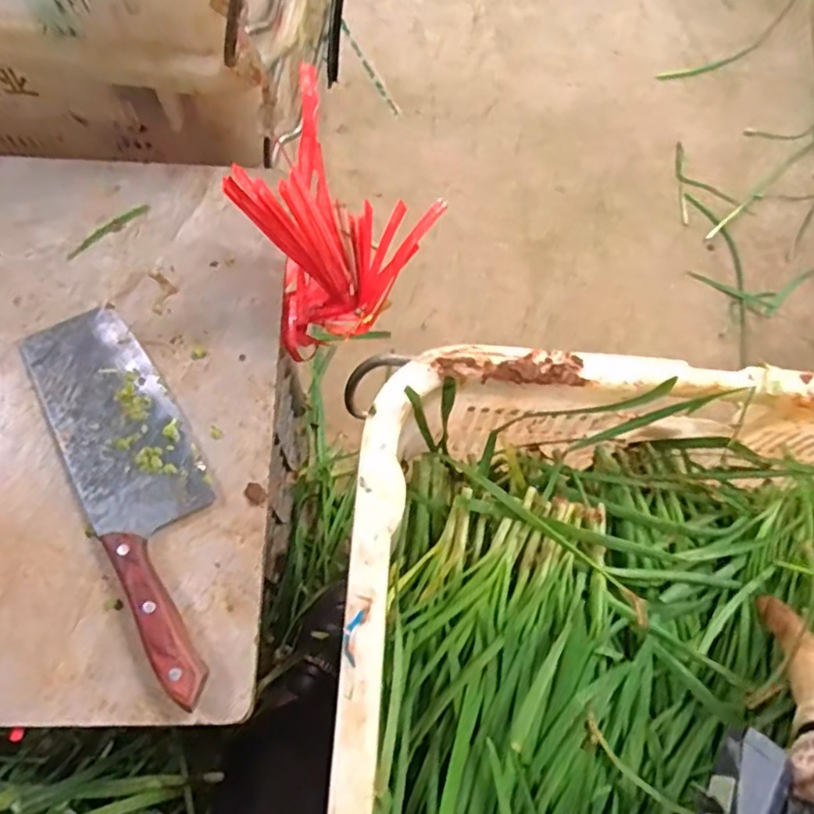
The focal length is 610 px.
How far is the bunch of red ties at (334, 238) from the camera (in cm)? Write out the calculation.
Edge pixels: (231, 166), (379, 317)
Actual size ≈ 15.3 cm
Size in the image = √((379 - 231)² + (317 - 166)²) = 211 px
Distance = focal length · actual size / size in the image = 610 · 15.3 / 211 = 44.2 cm
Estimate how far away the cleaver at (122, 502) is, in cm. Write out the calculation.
Edge pixels: (29, 336), (193, 709)
Actual size ≈ 27.5 cm
Size in the image = √((193 - 29)² + (709 - 336)²) = 407 px
Distance = focal length · actual size / size in the image = 610 · 27.5 / 407 = 41.2 cm
